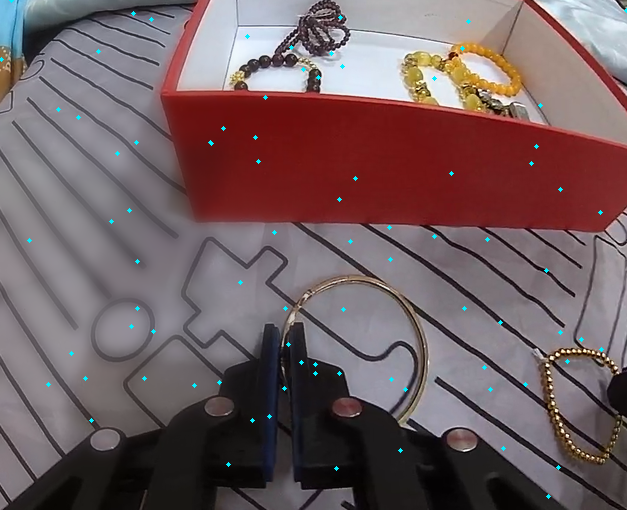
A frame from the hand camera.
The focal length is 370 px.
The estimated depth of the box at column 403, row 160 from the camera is 4.7 inches.
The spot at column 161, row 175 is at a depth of 6.3 inches.
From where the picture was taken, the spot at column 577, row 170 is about 4.8 inches away.
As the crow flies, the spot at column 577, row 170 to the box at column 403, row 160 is 3.1 inches.
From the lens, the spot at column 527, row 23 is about 8.3 inches away.
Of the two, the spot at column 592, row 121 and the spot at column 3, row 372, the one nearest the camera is the spot at column 3, row 372.
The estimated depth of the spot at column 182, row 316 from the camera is 5.1 inches.
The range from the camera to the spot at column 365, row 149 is 4.5 inches.
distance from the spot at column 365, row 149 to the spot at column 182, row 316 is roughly 3.4 inches
